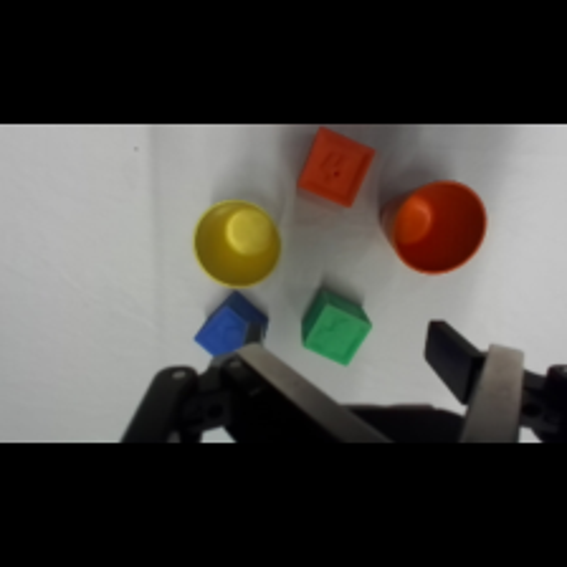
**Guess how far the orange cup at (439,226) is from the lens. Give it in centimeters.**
~32.3 centimeters.

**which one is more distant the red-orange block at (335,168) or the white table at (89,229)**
The white table.

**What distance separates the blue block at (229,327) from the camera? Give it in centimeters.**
~32.7 centimeters.

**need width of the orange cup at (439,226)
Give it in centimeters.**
~9.9 centimeters.

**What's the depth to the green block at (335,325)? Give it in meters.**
~0.321 meters.

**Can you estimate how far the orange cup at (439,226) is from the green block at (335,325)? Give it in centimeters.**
~15.1 centimeters.

